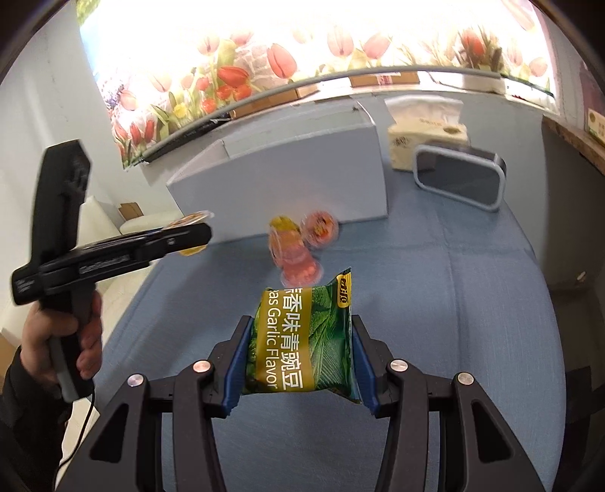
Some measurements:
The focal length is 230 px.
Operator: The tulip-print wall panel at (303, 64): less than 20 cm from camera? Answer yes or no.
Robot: No.
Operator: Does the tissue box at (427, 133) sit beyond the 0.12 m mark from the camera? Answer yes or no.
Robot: Yes.
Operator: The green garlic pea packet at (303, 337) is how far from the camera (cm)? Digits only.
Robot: 10.2
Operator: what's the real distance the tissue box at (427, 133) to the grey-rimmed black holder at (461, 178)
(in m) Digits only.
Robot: 0.095
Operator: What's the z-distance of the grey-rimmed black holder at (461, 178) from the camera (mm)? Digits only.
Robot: 235
